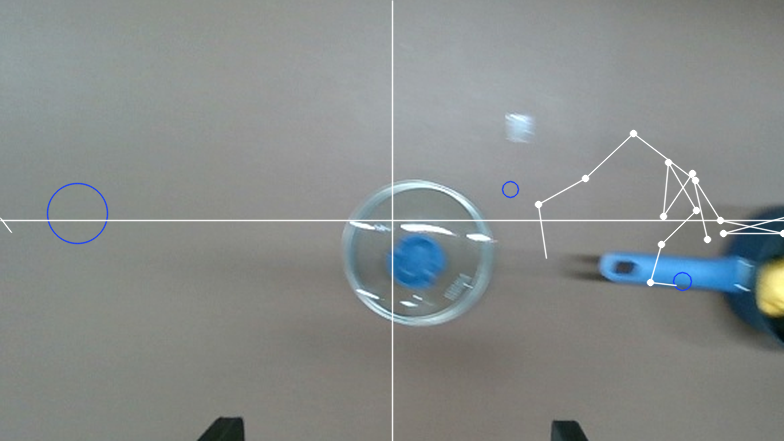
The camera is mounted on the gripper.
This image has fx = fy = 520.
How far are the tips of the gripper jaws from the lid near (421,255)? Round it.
approx. 39 centimetres

